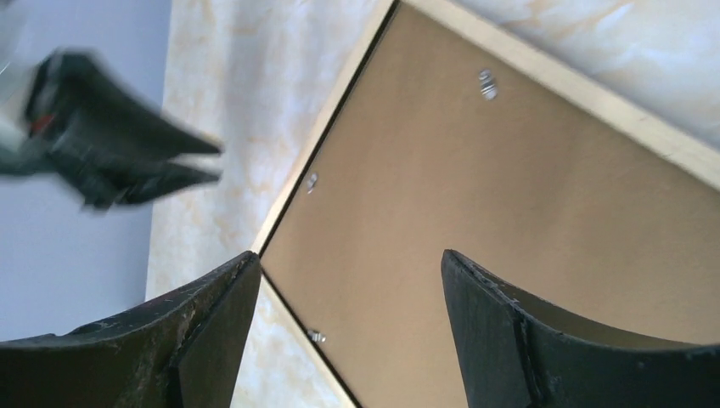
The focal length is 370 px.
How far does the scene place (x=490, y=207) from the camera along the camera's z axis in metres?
0.274

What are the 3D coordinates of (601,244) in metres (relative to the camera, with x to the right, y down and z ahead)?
(0.153, 0.024, 0.231)

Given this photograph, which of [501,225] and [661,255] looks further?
[501,225]

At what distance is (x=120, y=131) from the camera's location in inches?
10.68

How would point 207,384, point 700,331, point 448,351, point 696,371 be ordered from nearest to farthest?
point 696,371, point 207,384, point 700,331, point 448,351

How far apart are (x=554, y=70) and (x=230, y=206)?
39.0cm

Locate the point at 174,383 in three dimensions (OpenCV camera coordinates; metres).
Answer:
(-0.040, 0.038, 0.079)

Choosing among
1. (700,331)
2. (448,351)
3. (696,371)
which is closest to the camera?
(696,371)

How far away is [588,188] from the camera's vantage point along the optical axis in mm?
234

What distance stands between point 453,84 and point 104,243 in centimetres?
64.4

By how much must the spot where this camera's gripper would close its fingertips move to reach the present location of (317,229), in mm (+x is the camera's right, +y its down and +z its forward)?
(-41, 3, 235)

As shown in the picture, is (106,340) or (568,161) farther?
(568,161)

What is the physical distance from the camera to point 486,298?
9.9 cm

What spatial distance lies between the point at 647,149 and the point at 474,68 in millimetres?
125

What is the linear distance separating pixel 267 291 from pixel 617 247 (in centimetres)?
35.1

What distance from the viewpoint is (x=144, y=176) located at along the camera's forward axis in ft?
0.955

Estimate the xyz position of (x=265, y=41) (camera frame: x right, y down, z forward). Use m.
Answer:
(-0.109, -0.190, 0.420)

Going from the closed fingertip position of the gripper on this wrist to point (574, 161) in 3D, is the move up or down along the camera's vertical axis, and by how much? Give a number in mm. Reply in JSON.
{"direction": "up", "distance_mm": 50}

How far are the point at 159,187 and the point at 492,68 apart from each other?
280mm

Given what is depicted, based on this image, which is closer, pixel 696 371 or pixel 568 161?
pixel 696 371

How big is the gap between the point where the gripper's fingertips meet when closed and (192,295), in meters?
0.068

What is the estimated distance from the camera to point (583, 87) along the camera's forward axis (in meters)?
0.232

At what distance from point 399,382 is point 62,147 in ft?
1.031

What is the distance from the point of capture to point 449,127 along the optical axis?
0.950ft

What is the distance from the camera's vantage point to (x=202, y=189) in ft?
1.698

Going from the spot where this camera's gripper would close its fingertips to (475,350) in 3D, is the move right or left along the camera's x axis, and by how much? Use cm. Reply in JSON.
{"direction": "right", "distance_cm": 3.8}

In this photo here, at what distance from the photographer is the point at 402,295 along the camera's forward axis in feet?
1.067
